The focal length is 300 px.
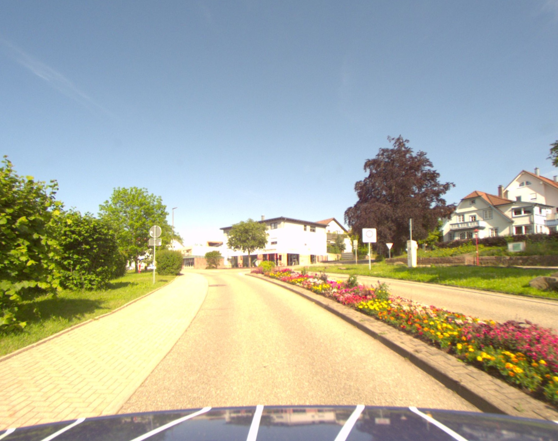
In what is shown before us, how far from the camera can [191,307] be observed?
31.3 ft

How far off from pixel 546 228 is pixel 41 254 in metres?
56.5

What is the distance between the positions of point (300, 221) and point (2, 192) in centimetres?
5458

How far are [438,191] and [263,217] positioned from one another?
99.7 ft

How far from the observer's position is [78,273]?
9.74 meters

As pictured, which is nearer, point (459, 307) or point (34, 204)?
point (34, 204)

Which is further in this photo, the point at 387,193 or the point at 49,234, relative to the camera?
the point at 387,193

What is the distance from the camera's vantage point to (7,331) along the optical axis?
4.29 meters

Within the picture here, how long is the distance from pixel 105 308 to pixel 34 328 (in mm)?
2924

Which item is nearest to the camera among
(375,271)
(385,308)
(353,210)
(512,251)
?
(385,308)

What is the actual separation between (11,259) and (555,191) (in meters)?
72.5

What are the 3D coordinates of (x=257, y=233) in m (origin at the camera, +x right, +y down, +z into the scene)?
(-3.73, 2.36, 48.28)

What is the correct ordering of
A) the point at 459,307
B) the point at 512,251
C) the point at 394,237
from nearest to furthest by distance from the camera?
the point at 459,307, the point at 512,251, the point at 394,237

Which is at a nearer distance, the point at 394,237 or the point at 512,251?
the point at 512,251

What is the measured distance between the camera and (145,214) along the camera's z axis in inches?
1474

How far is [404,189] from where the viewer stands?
40.7 m

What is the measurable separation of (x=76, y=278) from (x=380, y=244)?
142ft

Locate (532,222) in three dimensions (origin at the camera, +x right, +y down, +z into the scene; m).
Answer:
(34.09, 0.55, 42.82)

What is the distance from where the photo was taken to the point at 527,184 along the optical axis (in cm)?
6201

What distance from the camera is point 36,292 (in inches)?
199

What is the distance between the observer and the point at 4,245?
470cm

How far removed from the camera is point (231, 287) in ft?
51.6

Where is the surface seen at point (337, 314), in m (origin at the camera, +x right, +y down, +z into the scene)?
(1.48, 2.42, 7.50)
